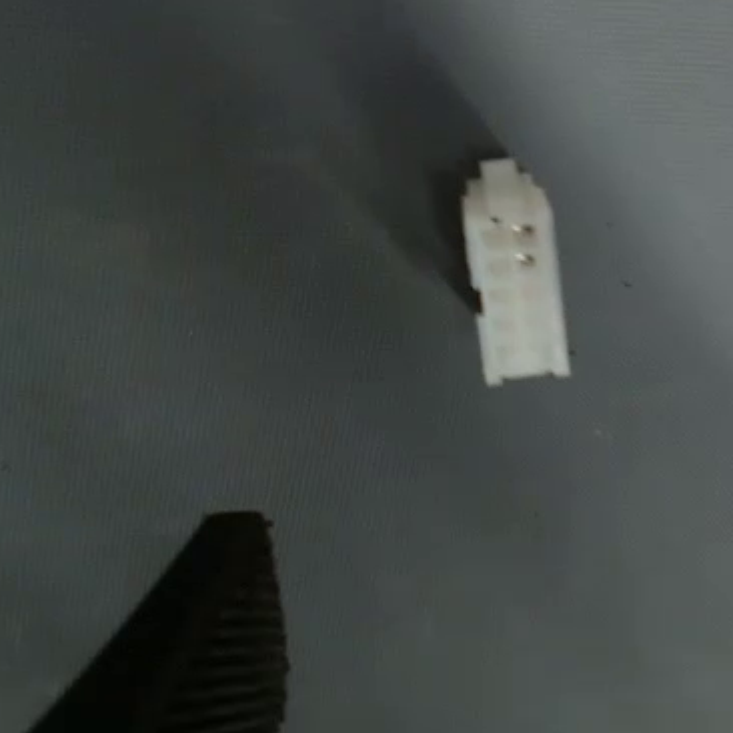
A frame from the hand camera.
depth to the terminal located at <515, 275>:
17 centimeters
